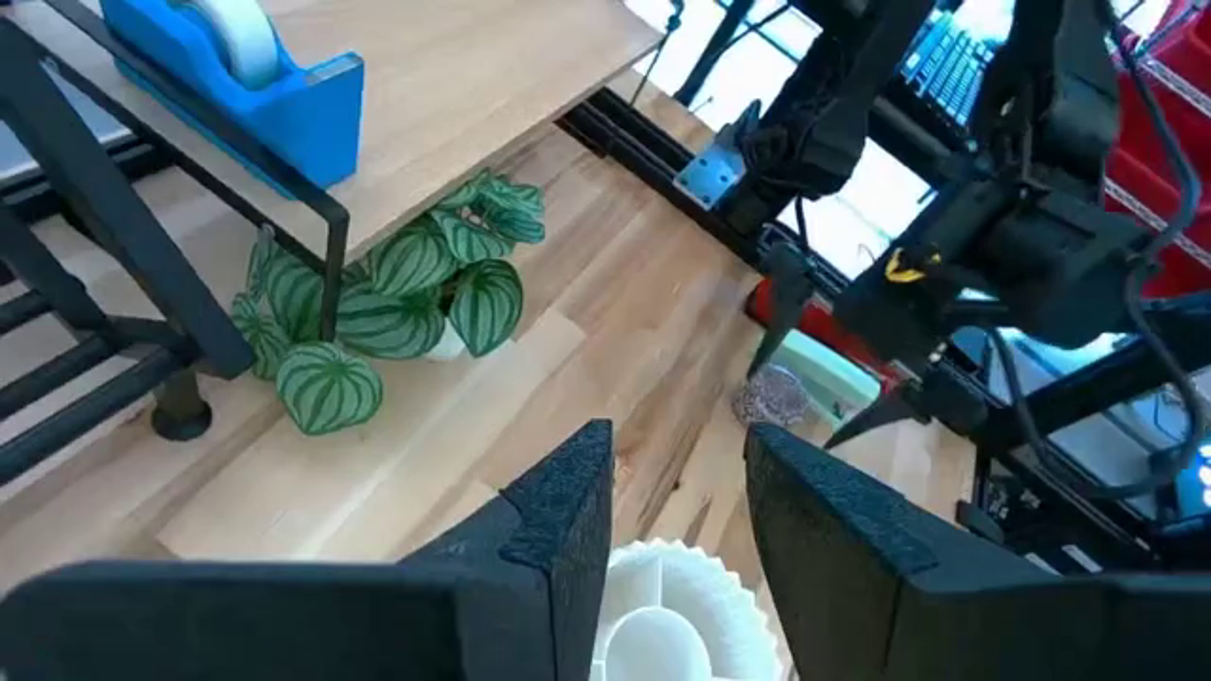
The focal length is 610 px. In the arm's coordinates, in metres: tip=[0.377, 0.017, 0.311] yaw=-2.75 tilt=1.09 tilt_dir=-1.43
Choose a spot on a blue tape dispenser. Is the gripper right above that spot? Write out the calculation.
Blue tape dispenser: pixel (209, 38)
Going straight down, the gripper lands: below the image
Offset right in the image ≈ -0.155 m
Offset up in the image ≈ 0.209 m
Image right, in the arm's axes = (cos(yaw), sin(yaw)) = (cos(-2.75), sin(-2.75)) = (-0.924, -0.382)
Image up, in the arm's axes = (-sin(yaw), cos(yaw)) = (0.382, -0.924)
Move = offset right · image right + offset up · image up = -0.155 · (-0.924, -0.382) + 0.209 · (0.382, -0.924) = (0.223, -0.134) m
Goal = tip + move = (0.377, 0.017) + (0.223, -0.134) = (0.600, -0.117) m
Length of the move = √(0.223² + (-0.134)²) = 0.260 m
Lined up (within 0.02 m)? 0.260 ≥ 0.02, so no
